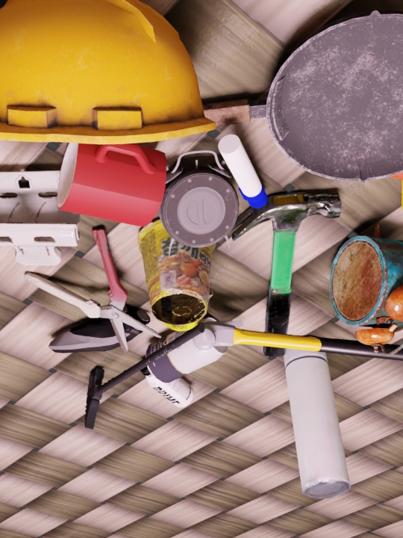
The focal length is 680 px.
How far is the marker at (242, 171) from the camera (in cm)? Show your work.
Opposite edges: (224, 135), (262, 207)
Real span across the view ≈ 8.9 cm
Span in pixels = √((262 - 224)² + (207 - 135)²) = 81 px
Distance = focal length × real span / span in pixels = 680 × 8.9 / 81 = 74.7 cm
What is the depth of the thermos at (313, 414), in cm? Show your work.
Opposite edges: (303, 351), (328, 498)
Real span across the view ≈ 21.6 cm
Span in pixels = √((328 - 303)² + (498 - 351)²) = 149 px
Distance = focal length × real span / span in pixels = 680 × 21.6 / 149 = 98.6 cm
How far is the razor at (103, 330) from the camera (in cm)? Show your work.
Opposite edges: (49, 347), (149, 316)
Real span across the view ≈ 15.0 cm
Span in pixels = √((149 - 49)² + (347 - 316)²) = 105 px
Distance = focal length × real span / span in pixels = 680 × 15.0 / 105 = 97.1 cm
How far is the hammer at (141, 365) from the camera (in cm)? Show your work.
Opposite edges: (85, 427), (204, 322)
Real span across the view ≈ 22.0 cm
Span in pixels = √((204 - 85)² + (427 - 322)²) = 159 px
Distance = focal length × real span / span in pixels = 680 × 22.0 / 159 = 94.1 cm
